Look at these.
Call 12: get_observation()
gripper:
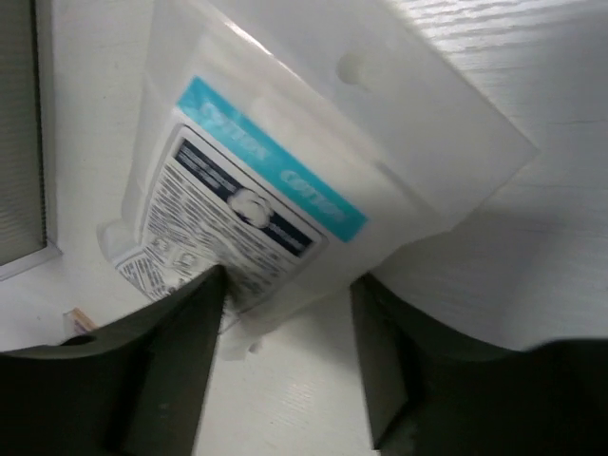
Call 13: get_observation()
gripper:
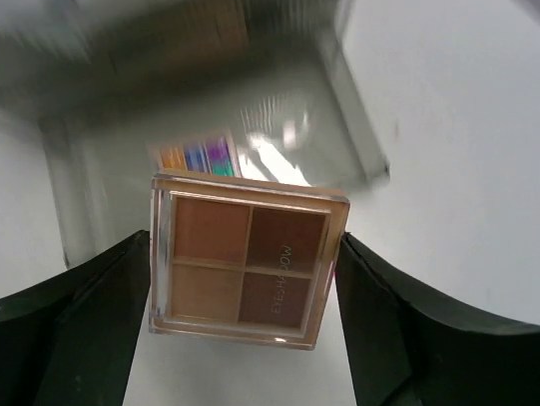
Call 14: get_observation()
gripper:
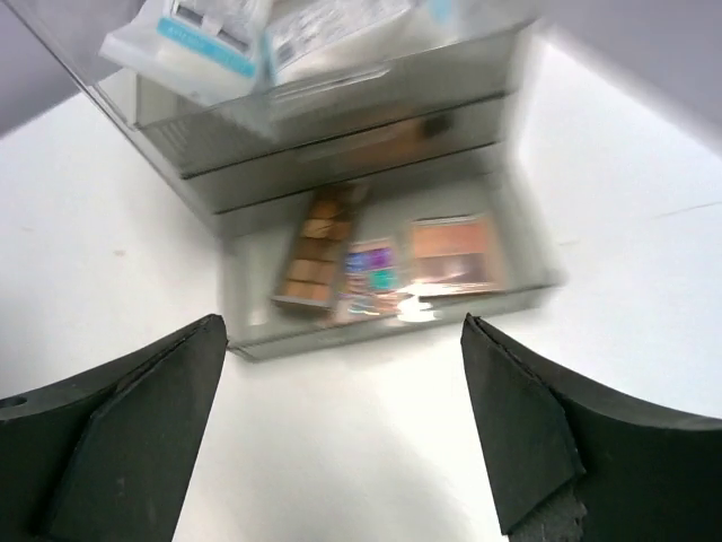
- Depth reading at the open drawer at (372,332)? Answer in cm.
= 35.6
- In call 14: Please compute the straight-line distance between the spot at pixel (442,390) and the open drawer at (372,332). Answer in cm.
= 7.0
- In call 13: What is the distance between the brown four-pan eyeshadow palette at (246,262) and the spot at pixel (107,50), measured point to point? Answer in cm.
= 18.3
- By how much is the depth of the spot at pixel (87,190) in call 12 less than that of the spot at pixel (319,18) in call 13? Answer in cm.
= 5.7
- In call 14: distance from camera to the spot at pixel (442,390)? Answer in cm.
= 32.9
